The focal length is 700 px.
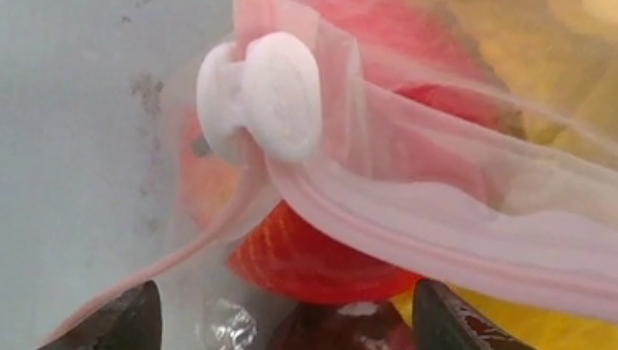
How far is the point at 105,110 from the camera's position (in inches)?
8.02

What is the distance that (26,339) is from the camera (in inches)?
6.89

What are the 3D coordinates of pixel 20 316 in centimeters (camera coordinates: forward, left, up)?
(17.6, 7.4, -3.6)

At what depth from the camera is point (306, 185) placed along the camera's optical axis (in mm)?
93

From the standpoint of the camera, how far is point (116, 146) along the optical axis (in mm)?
203

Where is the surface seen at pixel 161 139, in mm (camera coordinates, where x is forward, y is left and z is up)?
(210, 44, 10)

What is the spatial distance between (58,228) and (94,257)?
12mm

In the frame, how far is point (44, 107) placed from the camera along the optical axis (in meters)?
0.195

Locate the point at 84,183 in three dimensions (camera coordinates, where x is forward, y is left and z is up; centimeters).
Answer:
(19.4, 6.3, -0.3)

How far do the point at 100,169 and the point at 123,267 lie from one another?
29 mm

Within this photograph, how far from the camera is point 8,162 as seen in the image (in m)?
0.185

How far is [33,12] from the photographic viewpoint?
0.201 m

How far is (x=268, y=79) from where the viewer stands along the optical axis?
0.086 metres

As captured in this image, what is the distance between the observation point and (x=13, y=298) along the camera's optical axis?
17.6cm
